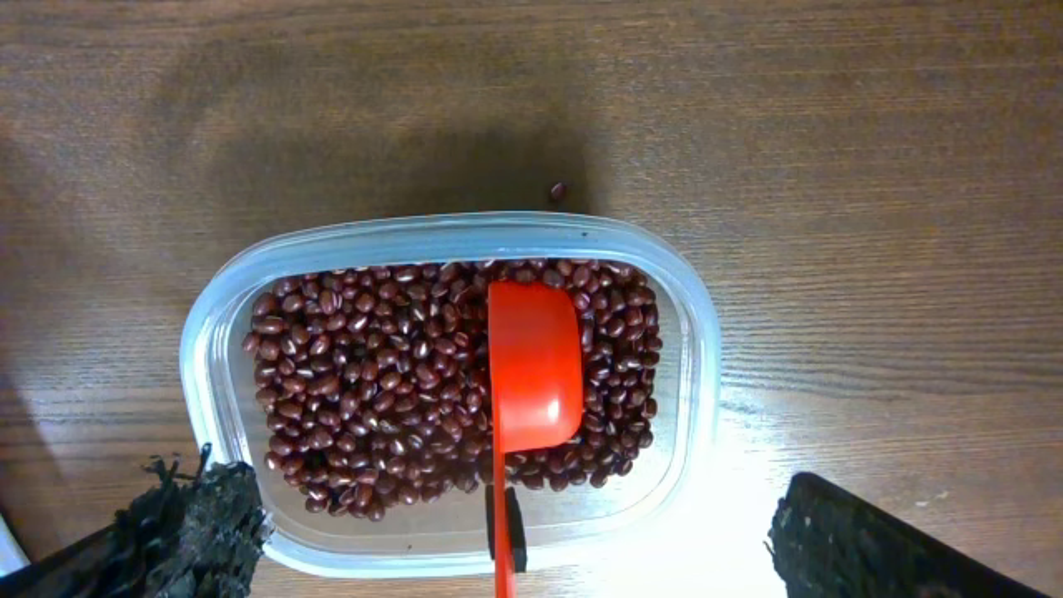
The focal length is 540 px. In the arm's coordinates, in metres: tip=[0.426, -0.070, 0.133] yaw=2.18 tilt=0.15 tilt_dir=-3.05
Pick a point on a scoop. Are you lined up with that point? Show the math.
Scoop: at (533, 329)
Going straight down, the gripper lands at: (508, 336)
Error right in the picture ~ 0.008 m
Error up in the picture ~ 0.001 m
Picture right, in the arm's axes = (cos(yaw), sin(yaw)) = (cos(2.18), sin(2.18)) = (-0.572, 0.820)
Picture up, in the arm's axes = (-sin(yaw), cos(yaw)) = (-0.820, -0.572)
Move = error right * picture right + error up * picture up = 0.008 * (-0.572, 0.820) + 0.001 * (-0.820, -0.572) = (-0.005, 0.006) m
Target = tip + move = (0.426, -0.070) + (-0.005, 0.006) = (0.421, -0.064) m
Distance to move = sqrt((-0.005)**2 + 0.006**2) = 0.008 m
Lined up (within 0.02 m)? 0.008 < 0.02, so yes
